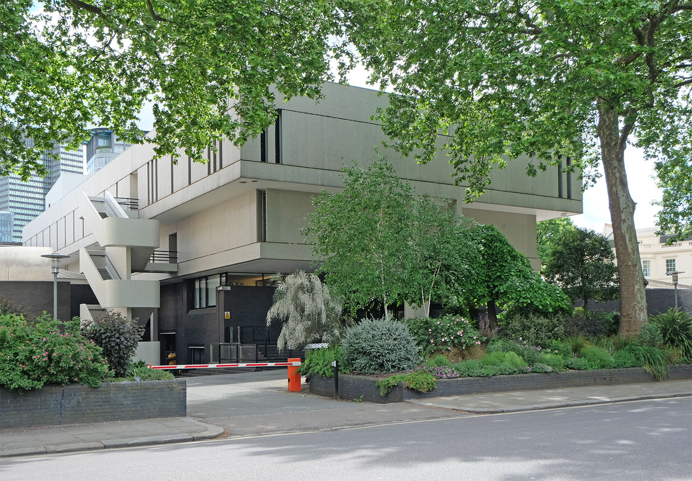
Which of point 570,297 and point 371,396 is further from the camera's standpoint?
point 570,297

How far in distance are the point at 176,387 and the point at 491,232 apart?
13298 mm

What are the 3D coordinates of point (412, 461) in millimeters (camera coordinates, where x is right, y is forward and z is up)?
(775, 7668, -2579)

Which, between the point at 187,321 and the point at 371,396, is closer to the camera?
the point at 371,396

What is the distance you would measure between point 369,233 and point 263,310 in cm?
1356

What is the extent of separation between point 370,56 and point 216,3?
614 cm

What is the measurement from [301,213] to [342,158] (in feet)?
17.4

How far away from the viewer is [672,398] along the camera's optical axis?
1521cm

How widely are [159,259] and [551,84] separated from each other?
25.3 m

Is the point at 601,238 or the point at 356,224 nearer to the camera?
the point at 356,224

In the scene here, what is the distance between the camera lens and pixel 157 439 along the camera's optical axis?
35.3 feet

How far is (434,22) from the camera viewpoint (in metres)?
20.8

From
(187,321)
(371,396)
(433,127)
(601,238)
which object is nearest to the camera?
(371,396)

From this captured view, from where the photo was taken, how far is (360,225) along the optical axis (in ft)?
65.4

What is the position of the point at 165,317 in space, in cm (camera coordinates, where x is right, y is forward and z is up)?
(-1075, 3922, -461)

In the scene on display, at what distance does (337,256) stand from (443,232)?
3509 mm

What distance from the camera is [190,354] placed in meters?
35.4

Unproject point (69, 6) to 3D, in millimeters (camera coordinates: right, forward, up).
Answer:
(-7701, 18344, 6536)

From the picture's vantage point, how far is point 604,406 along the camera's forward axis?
44.7ft

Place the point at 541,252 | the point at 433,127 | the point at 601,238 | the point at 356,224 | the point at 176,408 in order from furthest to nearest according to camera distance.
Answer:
the point at 541,252 > the point at 601,238 > the point at 433,127 > the point at 356,224 > the point at 176,408

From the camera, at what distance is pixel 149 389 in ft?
42.7

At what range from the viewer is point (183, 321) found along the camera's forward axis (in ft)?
119

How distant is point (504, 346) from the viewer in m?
18.1
